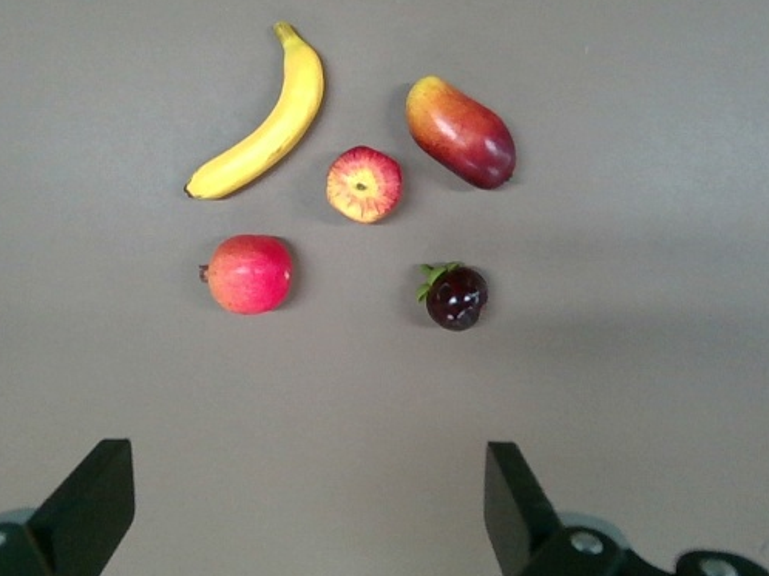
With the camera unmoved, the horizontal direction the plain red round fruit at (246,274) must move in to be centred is right.
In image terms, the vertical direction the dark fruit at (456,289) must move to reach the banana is up.
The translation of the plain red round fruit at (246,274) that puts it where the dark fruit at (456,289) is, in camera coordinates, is 0.192 metres to the right, 0.014 metres down and 0.005 metres forward.
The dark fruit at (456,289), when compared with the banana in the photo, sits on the right.
